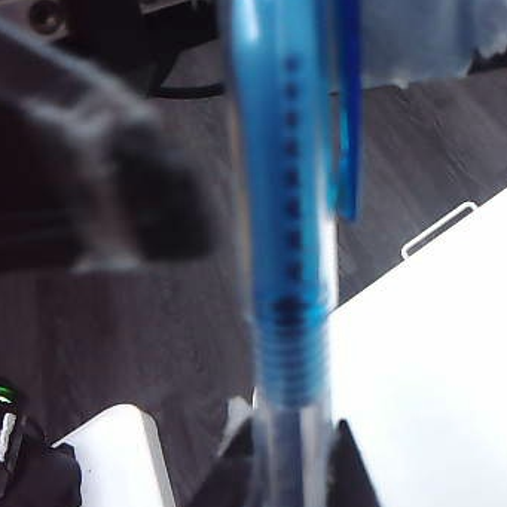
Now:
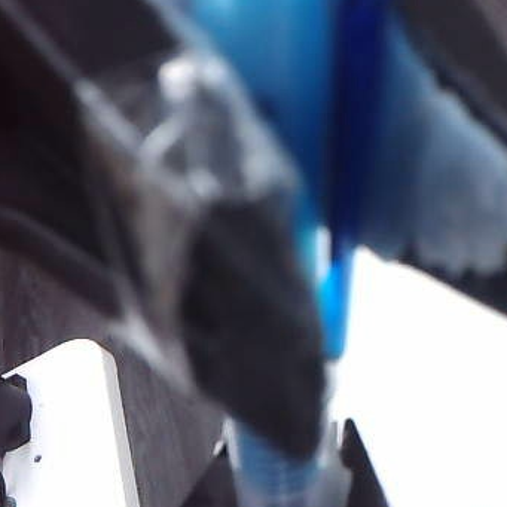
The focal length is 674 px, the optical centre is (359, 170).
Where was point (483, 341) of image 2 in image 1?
[500, 368]
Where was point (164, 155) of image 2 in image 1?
moved
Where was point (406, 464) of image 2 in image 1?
[437, 494]
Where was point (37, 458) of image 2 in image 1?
out of view
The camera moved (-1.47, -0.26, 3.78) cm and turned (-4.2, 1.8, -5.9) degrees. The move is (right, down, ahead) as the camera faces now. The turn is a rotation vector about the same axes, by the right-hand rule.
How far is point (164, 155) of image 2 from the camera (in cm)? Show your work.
Match in image 1: it moved, so can't triangulate
Depth by eye ≈ 5.4 cm
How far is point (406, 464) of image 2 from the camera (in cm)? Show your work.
Match in image 1: (437, 494)
Lens distortion: small
Corrected for the turn = (437, 494) rotated by (4.2, -1.8, 5.9) degrees = (383, 439)
Shift in y = 439 - 464 = -25 px
Pixels from centre = 439 - 170 = 269 px
Depth = (focal length × move down - pixels from centre × move ahead) / shift = (674 × (-0.26) - 269 × 3.78) / (-25) = (-175.24 - 1016.82) / (-25) = -1192.06 / (-25) = 47.7 cm
